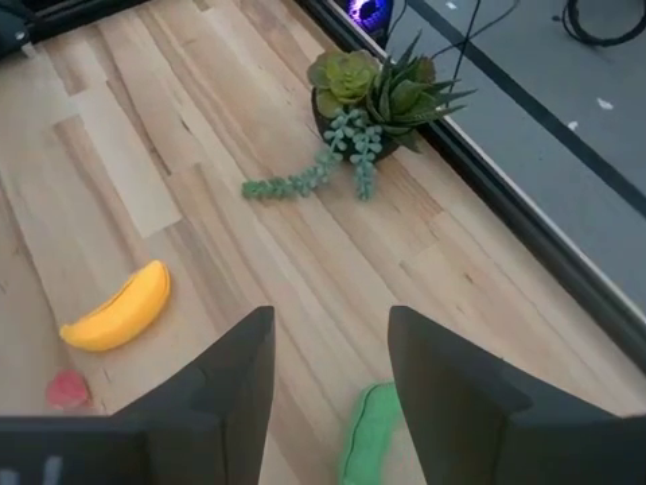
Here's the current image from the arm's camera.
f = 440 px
<question>Is the leafy plant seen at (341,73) positioned on the right or on the left of the banana, as seen in the image?</question>
<answer>right</answer>
<question>Quick check: is the leafy plant too wide for fingers that open to 0.1m? Return a boolean.</question>
<answer>false</answer>
<question>Does the banana have a width below 0.05m? Return a boolean.</question>
<answer>true</answer>
<question>In this photo, would you say the leafy plant is down or up from the banana?</question>
<answer>up</answer>
